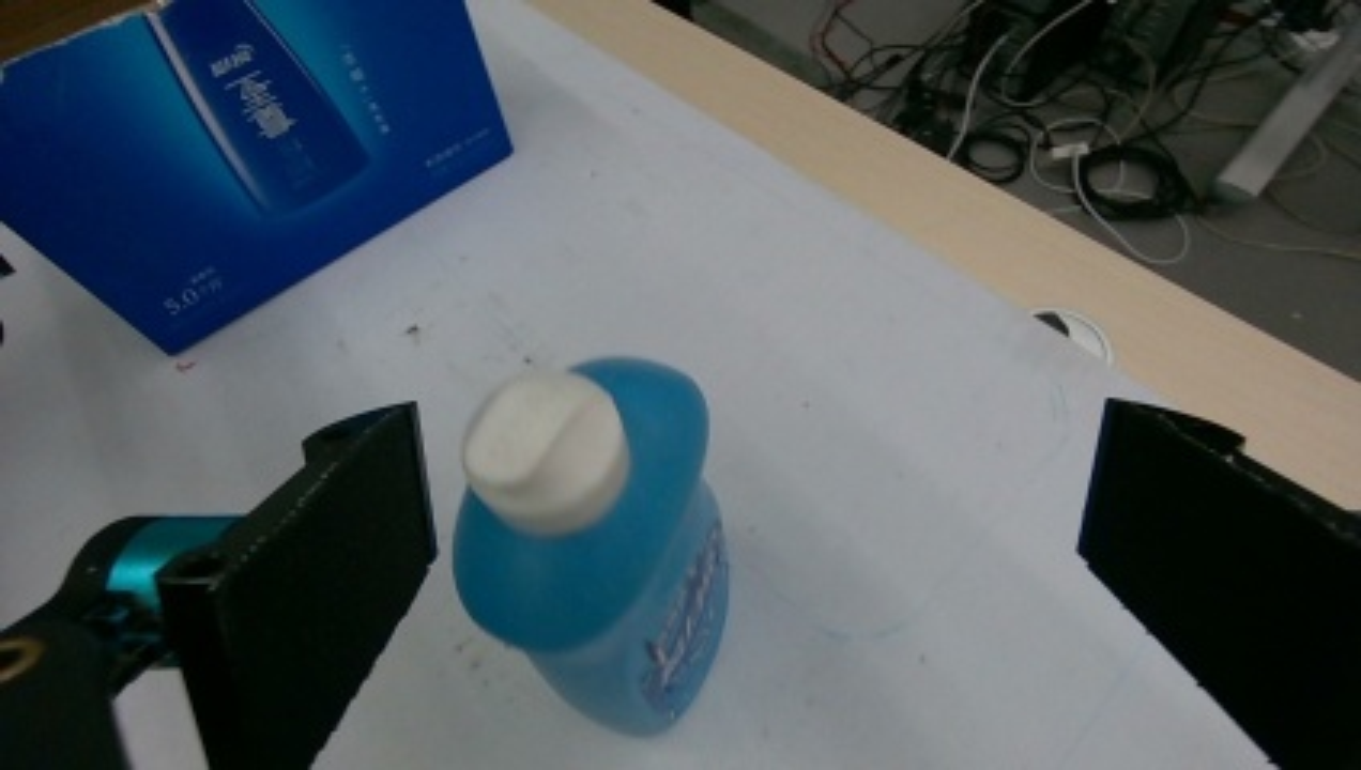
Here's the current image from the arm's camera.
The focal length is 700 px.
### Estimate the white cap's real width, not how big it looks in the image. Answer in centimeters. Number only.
3.0

